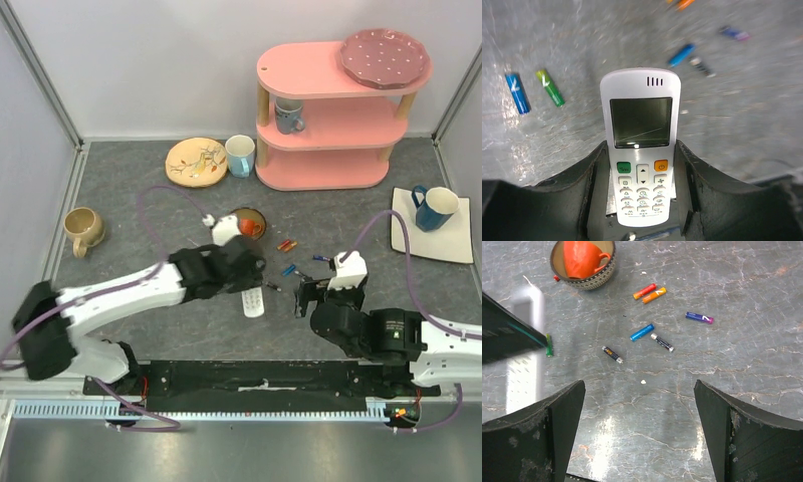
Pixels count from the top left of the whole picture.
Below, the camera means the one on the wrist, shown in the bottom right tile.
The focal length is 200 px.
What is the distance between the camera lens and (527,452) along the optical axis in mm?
76

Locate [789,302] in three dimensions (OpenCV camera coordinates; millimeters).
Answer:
(231, -93, 303)

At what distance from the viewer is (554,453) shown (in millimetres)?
99

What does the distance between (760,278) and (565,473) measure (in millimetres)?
380

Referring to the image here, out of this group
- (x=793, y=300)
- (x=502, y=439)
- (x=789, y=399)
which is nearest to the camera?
(x=502, y=439)

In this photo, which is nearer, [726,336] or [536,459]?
[536,459]

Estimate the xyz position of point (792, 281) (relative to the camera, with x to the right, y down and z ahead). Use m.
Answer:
(0.243, -0.130, 0.312)

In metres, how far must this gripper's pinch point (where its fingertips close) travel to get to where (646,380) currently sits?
0.155

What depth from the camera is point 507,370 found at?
1.144 ft

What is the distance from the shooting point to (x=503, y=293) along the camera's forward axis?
401mm

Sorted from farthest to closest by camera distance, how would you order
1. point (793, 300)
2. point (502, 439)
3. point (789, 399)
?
point (793, 300) > point (789, 399) > point (502, 439)

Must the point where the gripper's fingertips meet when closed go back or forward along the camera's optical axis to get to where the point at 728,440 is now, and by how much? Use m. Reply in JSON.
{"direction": "back", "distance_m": 0.054}

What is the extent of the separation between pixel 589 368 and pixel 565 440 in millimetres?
216

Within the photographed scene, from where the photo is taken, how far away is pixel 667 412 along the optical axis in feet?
0.937

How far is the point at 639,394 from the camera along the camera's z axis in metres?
0.299

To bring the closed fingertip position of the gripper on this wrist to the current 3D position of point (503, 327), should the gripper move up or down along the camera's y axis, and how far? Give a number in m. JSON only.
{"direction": "up", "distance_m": 0.048}

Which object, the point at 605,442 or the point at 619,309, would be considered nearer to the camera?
the point at 605,442

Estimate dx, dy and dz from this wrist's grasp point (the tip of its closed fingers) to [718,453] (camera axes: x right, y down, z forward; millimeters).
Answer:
(45, 32, -41)

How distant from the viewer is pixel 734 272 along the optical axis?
332mm

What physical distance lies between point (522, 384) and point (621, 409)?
18.2 centimetres

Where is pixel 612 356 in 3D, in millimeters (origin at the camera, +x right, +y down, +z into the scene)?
(-46, -9, 314)

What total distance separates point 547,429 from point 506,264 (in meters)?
0.482

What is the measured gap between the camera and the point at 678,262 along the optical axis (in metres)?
0.355

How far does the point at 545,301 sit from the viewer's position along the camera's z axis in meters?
0.378

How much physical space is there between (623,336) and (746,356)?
0.639ft

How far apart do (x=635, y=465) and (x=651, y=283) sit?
299 millimetres
